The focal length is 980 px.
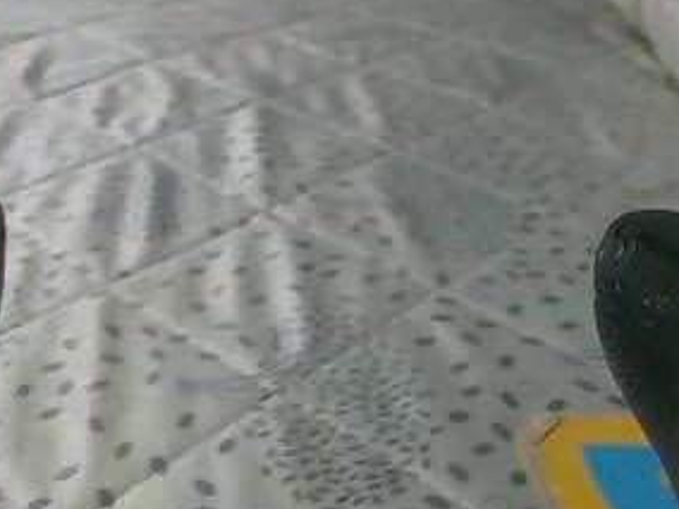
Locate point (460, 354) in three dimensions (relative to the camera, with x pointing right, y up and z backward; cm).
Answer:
(4.7, -4.0, -40.4)

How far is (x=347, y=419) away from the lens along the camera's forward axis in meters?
0.365

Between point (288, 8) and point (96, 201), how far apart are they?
34.4 cm

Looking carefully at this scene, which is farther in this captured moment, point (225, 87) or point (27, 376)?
point (225, 87)

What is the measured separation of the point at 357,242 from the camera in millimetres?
473

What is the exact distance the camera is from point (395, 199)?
1.685ft

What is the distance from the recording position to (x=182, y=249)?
45.9 cm

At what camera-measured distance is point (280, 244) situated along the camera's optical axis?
1.536 ft

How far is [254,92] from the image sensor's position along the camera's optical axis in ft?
2.062

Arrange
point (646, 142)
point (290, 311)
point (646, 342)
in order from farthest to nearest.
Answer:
point (646, 142), point (290, 311), point (646, 342)

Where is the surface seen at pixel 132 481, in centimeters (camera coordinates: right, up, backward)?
(-7.1, -7.7, -33.2)

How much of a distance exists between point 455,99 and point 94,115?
232mm

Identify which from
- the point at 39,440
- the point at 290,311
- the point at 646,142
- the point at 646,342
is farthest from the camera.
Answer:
the point at 646,142

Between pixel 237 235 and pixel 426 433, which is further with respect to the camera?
pixel 237 235

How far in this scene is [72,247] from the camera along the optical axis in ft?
1.491

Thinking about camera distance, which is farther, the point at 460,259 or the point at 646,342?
the point at 460,259

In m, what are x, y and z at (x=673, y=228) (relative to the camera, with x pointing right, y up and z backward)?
(0.032, 0.003, -0.097)

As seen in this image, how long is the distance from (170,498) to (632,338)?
25.3 cm

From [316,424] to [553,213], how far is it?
20.7 centimetres

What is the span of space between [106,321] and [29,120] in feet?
0.712

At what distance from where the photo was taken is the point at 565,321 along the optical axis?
42.9 cm

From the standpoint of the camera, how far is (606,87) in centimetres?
67.1

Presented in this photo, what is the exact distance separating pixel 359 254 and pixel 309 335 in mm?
69
